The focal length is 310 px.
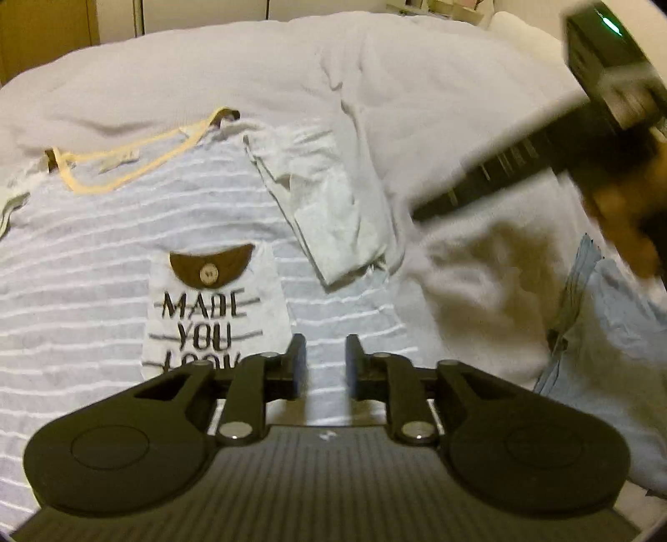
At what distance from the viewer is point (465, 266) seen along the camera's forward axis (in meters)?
0.236

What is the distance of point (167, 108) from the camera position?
31.2 centimetres

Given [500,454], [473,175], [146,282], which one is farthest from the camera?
[146,282]

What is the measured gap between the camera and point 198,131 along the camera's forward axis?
11.18 inches

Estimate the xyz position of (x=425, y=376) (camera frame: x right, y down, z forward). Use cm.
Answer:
(2.8, 3.1, 8.9)

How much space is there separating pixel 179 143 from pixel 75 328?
20.8cm

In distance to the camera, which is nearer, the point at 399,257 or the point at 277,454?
the point at 277,454

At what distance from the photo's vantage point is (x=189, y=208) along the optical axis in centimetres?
22.9

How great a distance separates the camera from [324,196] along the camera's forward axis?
9.47 inches

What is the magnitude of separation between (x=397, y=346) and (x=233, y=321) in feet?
0.347

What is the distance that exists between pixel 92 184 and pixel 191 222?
139mm

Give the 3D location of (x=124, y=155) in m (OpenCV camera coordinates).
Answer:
(-0.224, -0.126, 0.258)

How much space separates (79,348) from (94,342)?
1.4cm

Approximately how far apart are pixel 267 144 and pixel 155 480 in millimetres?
283

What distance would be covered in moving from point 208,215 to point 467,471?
0.234m

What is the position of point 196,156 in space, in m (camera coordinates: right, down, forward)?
(-0.132, -0.113, 0.263)

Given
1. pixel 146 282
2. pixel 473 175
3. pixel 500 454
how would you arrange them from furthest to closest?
pixel 146 282 > pixel 473 175 > pixel 500 454

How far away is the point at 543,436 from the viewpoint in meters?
0.051

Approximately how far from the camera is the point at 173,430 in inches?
2.23

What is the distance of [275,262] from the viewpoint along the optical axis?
20.9cm

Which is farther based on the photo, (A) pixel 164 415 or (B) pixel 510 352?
(B) pixel 510 352

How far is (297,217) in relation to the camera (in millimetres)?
227
